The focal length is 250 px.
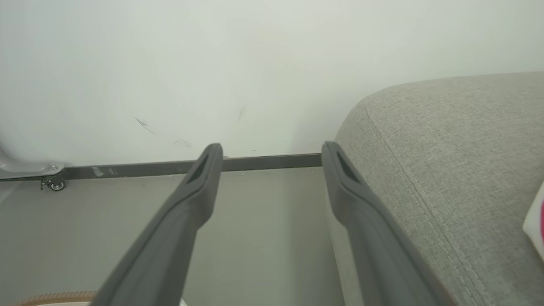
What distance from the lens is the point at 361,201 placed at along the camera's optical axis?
82 millimetres

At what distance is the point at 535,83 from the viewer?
292 mm

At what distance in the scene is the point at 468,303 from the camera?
0.16 m

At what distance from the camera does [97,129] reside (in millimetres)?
670

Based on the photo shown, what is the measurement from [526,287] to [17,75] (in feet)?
3.05

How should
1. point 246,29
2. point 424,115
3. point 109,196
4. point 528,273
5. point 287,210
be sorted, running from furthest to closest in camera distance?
point 109,196 > point 287,210 > point 246,29 > point 424,115 > point 528,273

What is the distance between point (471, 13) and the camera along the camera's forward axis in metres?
0.51

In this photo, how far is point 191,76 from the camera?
58.3 cm

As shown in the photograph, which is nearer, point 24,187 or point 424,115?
point 424,115

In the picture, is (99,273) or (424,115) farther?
(99,273)

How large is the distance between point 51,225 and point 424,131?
2.817 ft

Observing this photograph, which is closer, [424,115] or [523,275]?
[523,275]

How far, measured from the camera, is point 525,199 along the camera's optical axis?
175 millimetres

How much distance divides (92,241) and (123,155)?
0.832 feet

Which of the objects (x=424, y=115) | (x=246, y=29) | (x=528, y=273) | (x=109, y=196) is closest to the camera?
(x=528, y=273)

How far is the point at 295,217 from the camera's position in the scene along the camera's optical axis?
0.61m

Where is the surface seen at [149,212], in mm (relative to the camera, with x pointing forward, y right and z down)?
(646, -321, 157)

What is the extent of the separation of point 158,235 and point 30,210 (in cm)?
92.1

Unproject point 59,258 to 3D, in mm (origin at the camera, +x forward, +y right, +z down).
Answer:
(557, -497, 249)

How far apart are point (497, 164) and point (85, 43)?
0.73 m

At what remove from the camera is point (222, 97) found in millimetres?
620

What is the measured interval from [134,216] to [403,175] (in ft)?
2.10

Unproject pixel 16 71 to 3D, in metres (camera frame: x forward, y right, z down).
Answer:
(0.560, -0.637, -0.202)
